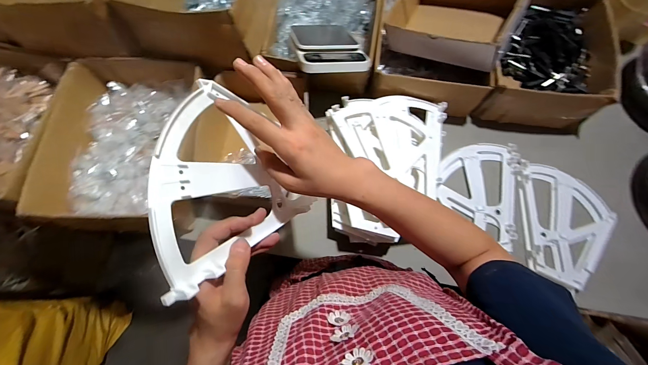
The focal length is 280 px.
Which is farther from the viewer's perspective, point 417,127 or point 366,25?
point 366,25

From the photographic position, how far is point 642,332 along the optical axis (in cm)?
60.4

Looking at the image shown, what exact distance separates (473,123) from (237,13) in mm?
596

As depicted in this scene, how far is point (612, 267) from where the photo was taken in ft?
2.89

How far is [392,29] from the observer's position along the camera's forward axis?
0.68m

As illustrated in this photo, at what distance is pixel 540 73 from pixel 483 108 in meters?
0.20

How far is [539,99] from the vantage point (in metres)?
0.82

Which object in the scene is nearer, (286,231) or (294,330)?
(294,330)

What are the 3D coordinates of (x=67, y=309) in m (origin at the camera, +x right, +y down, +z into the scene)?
(-0.929, 0.460, 1.025)

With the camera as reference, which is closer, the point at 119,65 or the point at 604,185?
the point at 119,65

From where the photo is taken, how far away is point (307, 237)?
626mm

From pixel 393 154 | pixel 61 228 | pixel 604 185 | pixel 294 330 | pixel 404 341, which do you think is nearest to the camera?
pixel 404 341

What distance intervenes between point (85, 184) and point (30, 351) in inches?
28.68

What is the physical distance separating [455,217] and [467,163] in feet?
1.15

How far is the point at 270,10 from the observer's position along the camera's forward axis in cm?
63.3

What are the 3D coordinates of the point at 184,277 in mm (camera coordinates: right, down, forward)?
(-128, 87, 258)

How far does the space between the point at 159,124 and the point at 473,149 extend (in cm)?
75.8

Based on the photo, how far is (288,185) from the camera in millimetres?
320

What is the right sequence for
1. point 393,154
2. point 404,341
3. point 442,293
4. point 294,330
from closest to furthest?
1. point 404,341
2. point 294,330
3. point 442,293
4. point 393,154

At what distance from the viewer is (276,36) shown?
678 millimetres

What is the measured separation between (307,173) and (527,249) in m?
0.58

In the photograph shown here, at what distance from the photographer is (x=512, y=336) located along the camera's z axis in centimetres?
23.0

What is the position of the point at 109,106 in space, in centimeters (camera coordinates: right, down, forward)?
(-49.5, -17.4, 65.3)
